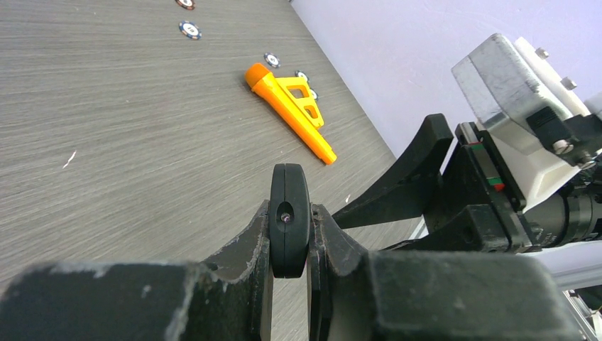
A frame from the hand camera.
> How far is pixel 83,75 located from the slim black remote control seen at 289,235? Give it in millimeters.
426
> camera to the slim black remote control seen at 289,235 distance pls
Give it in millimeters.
94
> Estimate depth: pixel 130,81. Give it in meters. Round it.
0.43
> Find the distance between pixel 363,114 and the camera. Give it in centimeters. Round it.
83
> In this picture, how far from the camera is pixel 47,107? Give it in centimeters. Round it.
34
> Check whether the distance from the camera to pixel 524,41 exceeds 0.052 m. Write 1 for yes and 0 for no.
1
